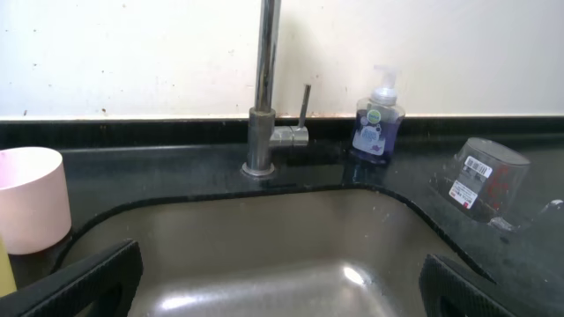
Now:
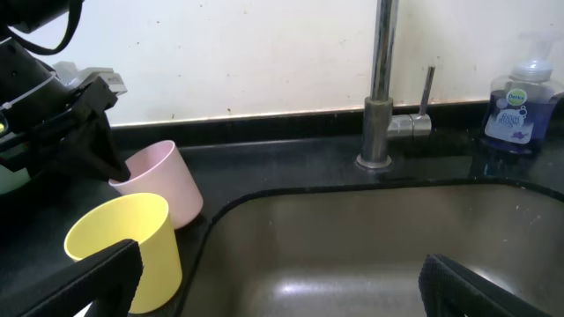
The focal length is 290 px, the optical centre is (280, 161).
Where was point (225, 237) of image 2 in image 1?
[91, 255]
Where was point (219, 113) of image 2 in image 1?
[91, 113]
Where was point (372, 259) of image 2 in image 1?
[257, 263]
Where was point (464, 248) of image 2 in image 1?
[336, 246]
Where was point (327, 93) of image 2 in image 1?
[215, 100]
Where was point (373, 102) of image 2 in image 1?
[256, 113]
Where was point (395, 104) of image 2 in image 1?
[279, 115]
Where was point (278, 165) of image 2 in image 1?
[161, 172]
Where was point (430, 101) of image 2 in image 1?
[310, 115]
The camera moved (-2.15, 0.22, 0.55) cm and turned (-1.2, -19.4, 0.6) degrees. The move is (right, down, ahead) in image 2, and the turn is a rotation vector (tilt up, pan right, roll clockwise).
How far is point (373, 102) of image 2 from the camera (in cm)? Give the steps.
In image 1: (256, 113)
Lens distortion: small
Corrected for the turn = (256, 113) rotated by (1.2, 19.4, -0.6) degrees = (355, 105)
Shift in x = 355 − 373 = -18 px
Pixels from centre = 355 − 280 = 75 px
Depth = (focal length × move right − pixels from centre × move ahead) / shift = (290 × (-2.15) − 75 × 0.55) / (-18) = (-623.5 − 41.25) / (-18) = -664.75 / (-18) = 36.9 cm
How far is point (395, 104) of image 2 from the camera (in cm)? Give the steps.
In image 1: (279, 115)
Lens distortion: small
Corrected for the turn = (279, 115) rotated by (1.2, 19.4, -0.6) degrees = (381, 105)
Shift in x = 381 − 395 = -14 px
Pixels from centre = 381 − 280 = 101 px
Depth = (focal length × move right − pixels from centre × move ahead) / shift = (290 × (-2.15) − 101 × 0.55) / (-14) = (-623.5 − 55.55) / (-14) = -679.05 / (-14) = 48.5 cm
